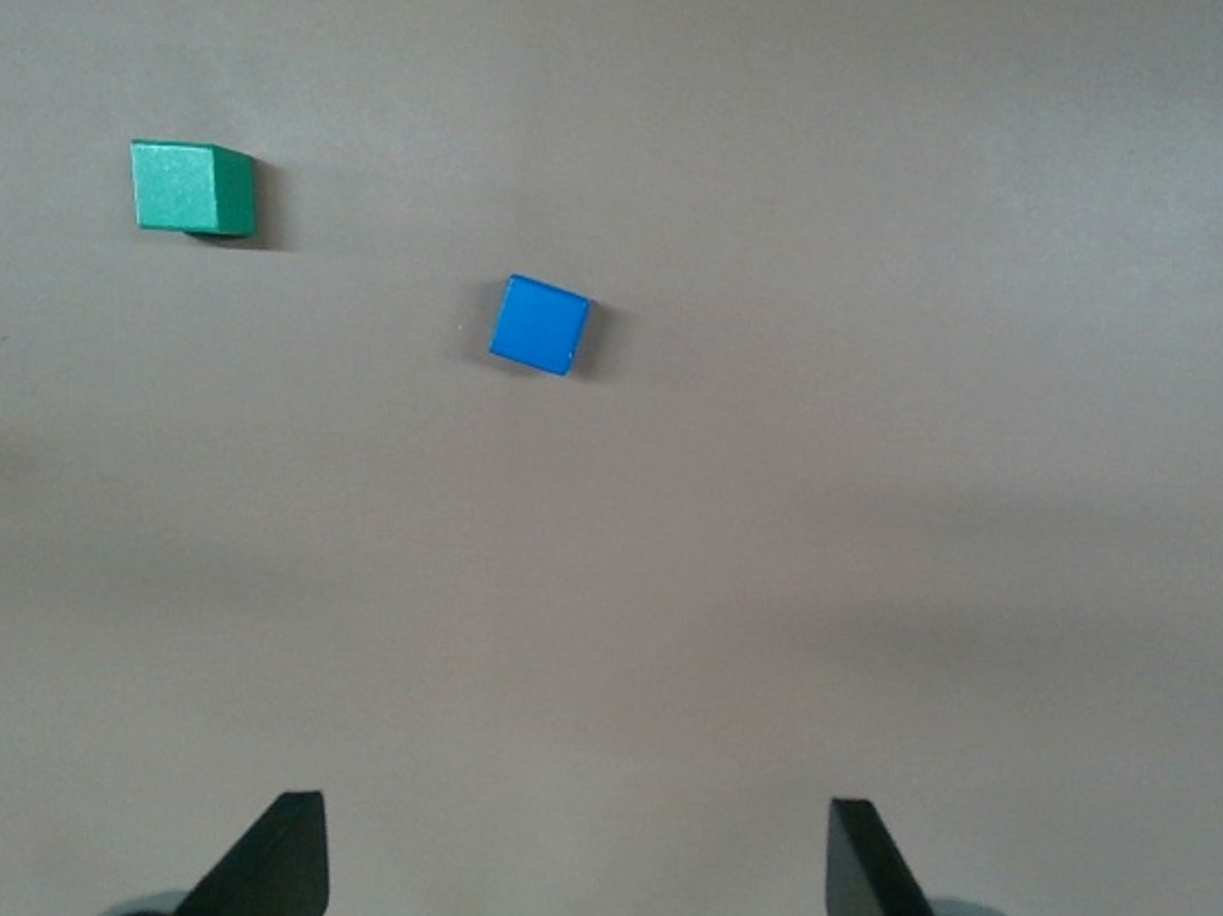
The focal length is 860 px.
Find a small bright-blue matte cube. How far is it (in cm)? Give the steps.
Pixel: (541, 316)
Edges: (500, 312), (580, 338)
Span in the image = sqrt((580 - 500)^2 + (338 - 312)^2) = 84 px
Real span: about 5.1 cm
Distance from the camera = focal length * real span / span in the image = 860 * 5.1 / 84 = 52.2 cm
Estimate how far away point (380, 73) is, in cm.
52.4
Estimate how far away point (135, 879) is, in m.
0.679
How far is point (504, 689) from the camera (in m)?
0.635
